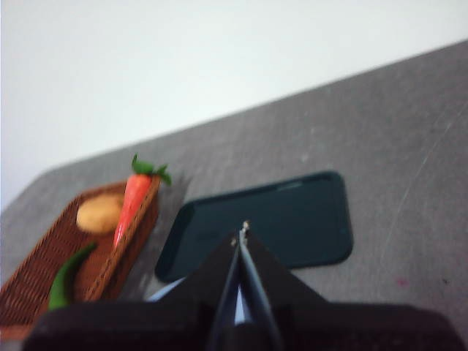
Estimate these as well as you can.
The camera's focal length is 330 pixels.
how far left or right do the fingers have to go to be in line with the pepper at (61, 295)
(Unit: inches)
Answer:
9.8 inches to the left
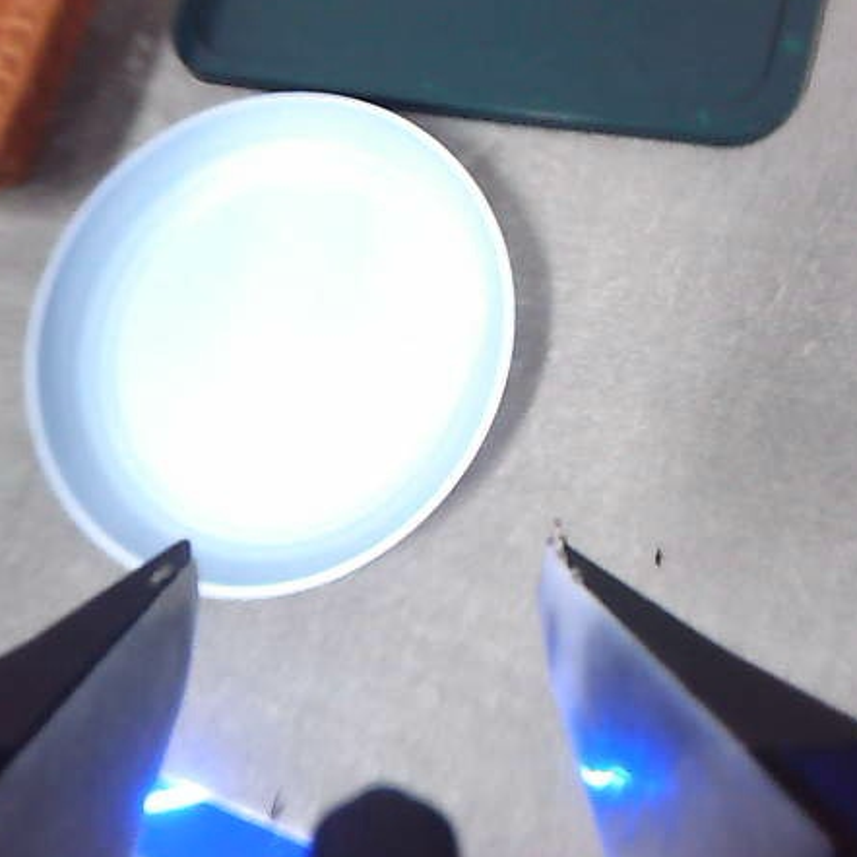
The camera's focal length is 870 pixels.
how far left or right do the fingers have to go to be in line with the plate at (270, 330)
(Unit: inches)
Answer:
1.6 inches to the left
